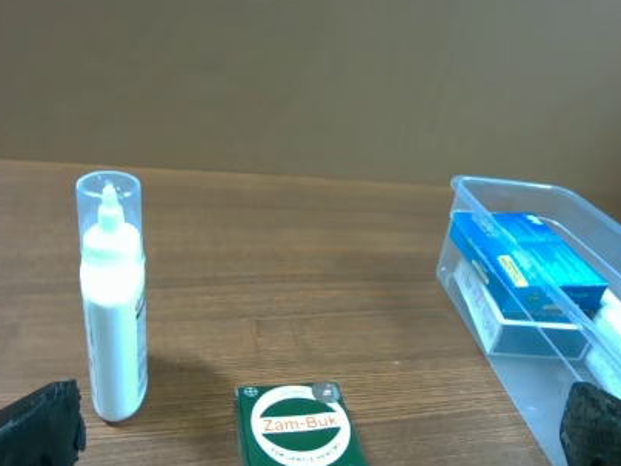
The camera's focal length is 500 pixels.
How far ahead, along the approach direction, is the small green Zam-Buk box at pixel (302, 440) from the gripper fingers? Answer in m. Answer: 0.122
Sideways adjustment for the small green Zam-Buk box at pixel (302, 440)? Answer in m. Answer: 0.013 left
